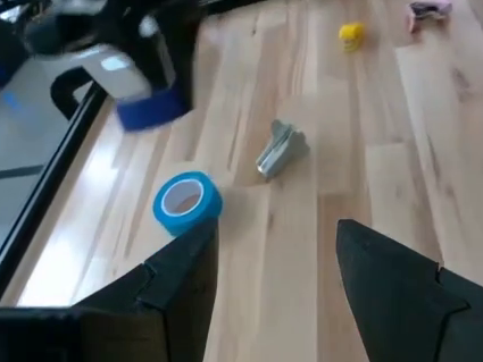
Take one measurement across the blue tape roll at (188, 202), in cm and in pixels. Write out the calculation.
Physical span: about 6.2 cm
Opposite edges: (155, 216), (215, 187)
Apparent span = sqrt((215 - 155)^2 + (216 - 187)^2) = 67 px
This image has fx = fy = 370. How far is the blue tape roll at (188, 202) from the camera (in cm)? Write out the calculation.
Distance = focal length * physical span / apparent span = 370 * 6.2 / 67 = 34.2 cm
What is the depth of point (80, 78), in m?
0.555
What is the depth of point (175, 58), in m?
0.269
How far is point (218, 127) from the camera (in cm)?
42.9
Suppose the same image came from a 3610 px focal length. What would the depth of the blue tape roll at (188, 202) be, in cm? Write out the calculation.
Distance = focal length * physical span / apparent span = 3610 * 6.2 / 67 = 334.1 cm
